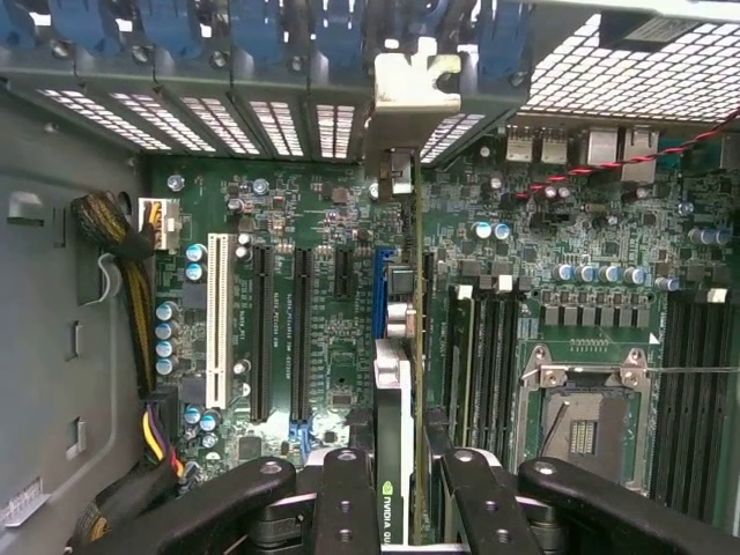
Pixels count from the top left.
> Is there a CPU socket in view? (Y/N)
Y
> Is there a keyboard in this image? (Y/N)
N
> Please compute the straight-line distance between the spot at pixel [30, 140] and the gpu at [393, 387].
approximately 13.8 centimeters
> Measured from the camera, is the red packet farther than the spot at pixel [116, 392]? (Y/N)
No red packet in view, so I can't say.
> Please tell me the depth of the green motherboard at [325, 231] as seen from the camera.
approximately 23.4 centimeters
